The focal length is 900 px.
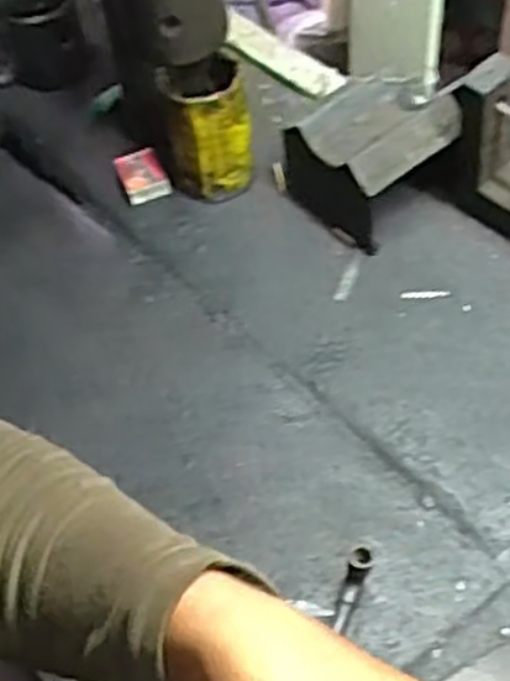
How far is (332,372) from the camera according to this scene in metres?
0.729

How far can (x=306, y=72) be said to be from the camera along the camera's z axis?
94.0 cm

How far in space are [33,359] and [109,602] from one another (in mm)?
594

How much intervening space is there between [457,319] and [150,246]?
0.289 m

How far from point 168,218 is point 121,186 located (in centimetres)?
6.0

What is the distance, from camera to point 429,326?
0.750 meters

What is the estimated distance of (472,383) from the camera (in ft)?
2.316

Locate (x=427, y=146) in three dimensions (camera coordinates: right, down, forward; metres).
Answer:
(0.147, -0.164, 0.777)

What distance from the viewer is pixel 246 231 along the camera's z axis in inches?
33.11

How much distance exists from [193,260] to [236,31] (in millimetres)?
287

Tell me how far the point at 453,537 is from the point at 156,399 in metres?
0.261

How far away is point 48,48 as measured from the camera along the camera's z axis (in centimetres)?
96.3

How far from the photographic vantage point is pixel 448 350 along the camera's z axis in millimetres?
730

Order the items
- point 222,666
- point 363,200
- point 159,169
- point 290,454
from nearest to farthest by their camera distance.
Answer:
point 222,666 → point 290,454 → point 363,200 → point 159,169

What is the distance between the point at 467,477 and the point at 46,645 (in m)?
0.428

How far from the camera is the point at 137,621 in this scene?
0.850 ft

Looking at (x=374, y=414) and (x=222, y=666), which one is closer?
(x=222, y=666)

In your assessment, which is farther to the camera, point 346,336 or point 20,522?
point 346,336

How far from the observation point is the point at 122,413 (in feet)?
2.437

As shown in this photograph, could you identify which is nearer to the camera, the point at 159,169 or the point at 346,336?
the point at 346,336

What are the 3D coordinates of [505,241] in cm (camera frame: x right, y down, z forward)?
(22.3, -8.7, 80.6)

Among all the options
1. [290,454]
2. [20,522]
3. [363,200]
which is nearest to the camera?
[20,522]

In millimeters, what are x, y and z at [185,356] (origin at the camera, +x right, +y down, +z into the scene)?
(-57, 14, 751)
